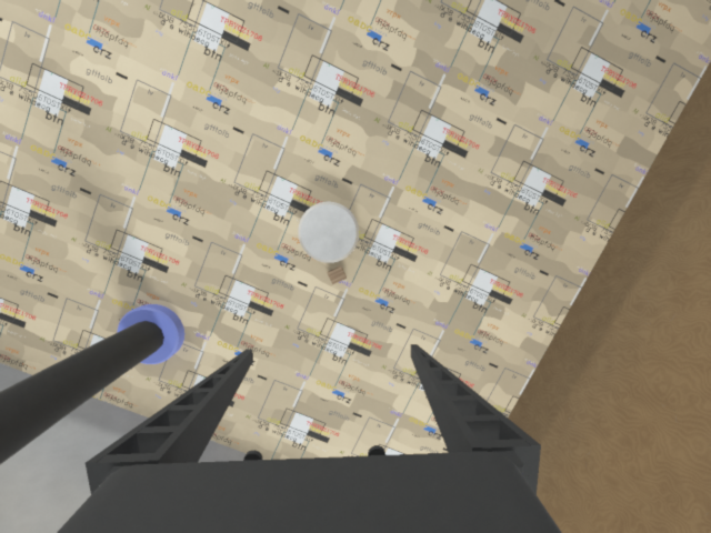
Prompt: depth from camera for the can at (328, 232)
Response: 417 mm

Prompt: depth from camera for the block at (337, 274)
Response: 446 mm

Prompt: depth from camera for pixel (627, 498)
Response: 405 mm

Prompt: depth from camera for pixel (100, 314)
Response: 461 mm

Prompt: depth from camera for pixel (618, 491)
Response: 418 mm

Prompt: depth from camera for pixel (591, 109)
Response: 435 mm

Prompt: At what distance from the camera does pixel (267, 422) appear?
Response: 497 mm

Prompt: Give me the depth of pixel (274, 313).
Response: 468 mm

